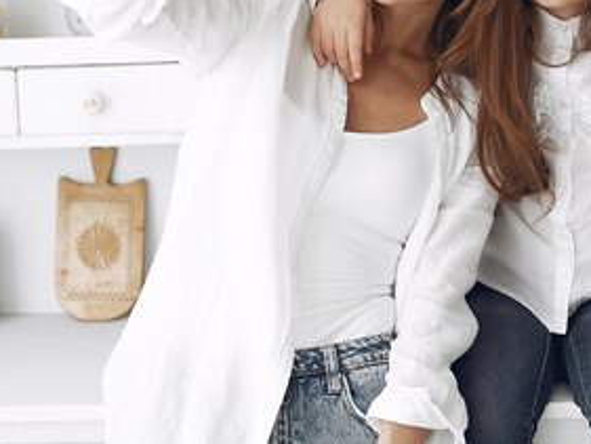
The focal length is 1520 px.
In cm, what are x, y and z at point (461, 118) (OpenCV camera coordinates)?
(22, -14, 200)

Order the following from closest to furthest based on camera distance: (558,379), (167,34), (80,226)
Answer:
1. (167,34)
2. (558,379)
3. (80,226)

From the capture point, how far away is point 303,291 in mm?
1894

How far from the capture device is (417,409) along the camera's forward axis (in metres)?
1.82

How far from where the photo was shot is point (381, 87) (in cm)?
199

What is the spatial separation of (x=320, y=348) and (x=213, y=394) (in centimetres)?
15

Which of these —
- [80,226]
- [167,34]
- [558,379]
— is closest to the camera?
[167,34]

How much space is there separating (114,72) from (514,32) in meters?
0.67

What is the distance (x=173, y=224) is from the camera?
1869 mm

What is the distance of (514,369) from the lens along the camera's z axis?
198cm

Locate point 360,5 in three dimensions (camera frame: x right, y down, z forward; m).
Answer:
(0.08, -0.27, 1.89)

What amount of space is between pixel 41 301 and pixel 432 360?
103cm

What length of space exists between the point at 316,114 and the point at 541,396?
48 cm

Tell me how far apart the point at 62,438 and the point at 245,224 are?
1.70ft

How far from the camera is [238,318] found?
6.09 ft

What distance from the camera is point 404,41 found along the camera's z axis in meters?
2.04

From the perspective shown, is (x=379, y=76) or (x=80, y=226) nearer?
(x=379, y=76)

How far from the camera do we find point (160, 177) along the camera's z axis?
8.68 ft

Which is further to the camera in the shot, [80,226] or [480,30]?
[80,226]

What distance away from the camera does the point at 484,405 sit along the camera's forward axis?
194 centimetres

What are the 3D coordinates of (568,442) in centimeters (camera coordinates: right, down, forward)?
(36, 29, 200)

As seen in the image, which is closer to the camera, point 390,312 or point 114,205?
point 390,312

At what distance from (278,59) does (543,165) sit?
0.42 metres
